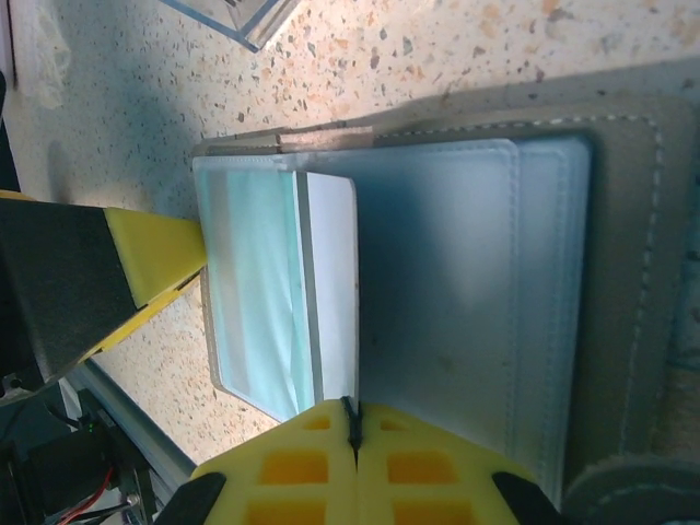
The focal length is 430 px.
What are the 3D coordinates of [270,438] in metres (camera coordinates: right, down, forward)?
(-0.014, 0.030, 0.074)

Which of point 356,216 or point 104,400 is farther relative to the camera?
point 104,400

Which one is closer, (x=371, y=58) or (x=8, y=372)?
(x=371, y=58)

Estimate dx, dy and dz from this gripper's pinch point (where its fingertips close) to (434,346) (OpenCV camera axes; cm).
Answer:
(1.8, -1.6, 0.8)

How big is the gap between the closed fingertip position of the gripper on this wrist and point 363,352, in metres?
0.030

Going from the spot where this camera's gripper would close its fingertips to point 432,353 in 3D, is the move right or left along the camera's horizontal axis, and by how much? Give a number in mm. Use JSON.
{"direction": "right", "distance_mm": 18}

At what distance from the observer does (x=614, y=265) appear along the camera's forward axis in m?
0.073

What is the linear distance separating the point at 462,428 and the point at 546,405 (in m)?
0.024

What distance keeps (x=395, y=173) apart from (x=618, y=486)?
0.076 metres

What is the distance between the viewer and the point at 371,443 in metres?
0.072

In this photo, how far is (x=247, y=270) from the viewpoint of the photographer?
15.0 cm

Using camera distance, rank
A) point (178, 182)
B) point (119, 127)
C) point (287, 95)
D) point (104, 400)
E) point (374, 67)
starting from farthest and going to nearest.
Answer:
point (104, 400) > point (119, 127) > point (178, 182) > point (287, 95) > point (374, 67)

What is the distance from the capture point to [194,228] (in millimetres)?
164

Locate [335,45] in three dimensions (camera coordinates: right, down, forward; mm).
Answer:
(-4, -56, 108)

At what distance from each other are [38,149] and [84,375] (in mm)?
243

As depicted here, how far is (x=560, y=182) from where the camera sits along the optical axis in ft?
0.237

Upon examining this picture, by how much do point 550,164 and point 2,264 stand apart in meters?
0.152

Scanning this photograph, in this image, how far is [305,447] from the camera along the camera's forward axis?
7.1 centimetres

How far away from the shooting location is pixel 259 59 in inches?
5.19

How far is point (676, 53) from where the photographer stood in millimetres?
61

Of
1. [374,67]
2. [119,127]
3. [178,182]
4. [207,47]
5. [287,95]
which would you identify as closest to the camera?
[374,67]

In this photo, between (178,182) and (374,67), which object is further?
(178,182)

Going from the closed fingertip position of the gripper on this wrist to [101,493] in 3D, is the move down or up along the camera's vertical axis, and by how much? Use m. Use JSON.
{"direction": "down", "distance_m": 0.173}

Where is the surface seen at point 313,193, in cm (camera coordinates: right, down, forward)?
(-1.0, -2.0, 11.5)

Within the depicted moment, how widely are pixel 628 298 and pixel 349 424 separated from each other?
0.176 feet

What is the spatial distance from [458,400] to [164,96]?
17.3 cm

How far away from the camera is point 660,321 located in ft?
0.228
